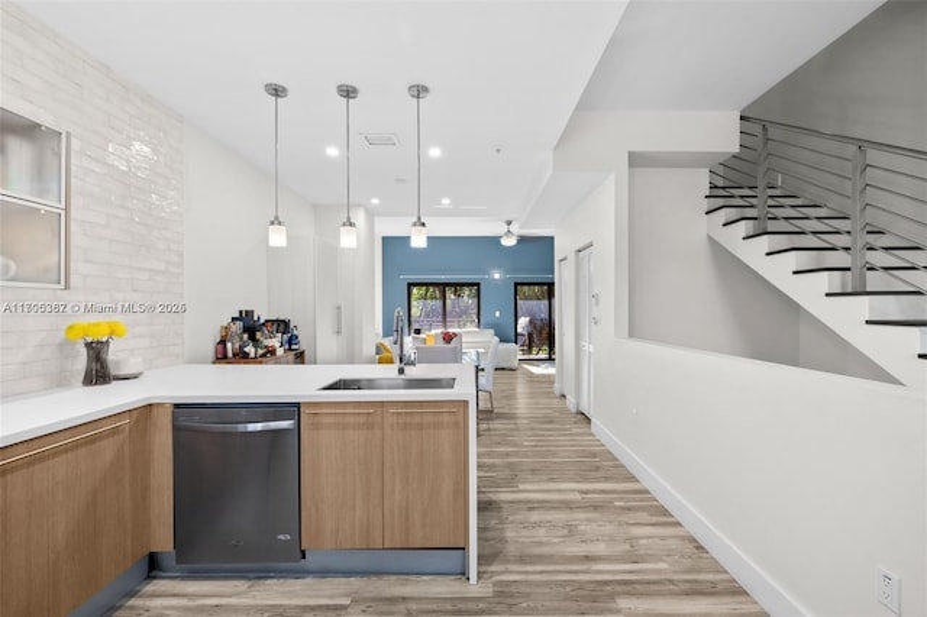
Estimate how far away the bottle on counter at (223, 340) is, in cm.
381.1
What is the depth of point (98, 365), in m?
2.47
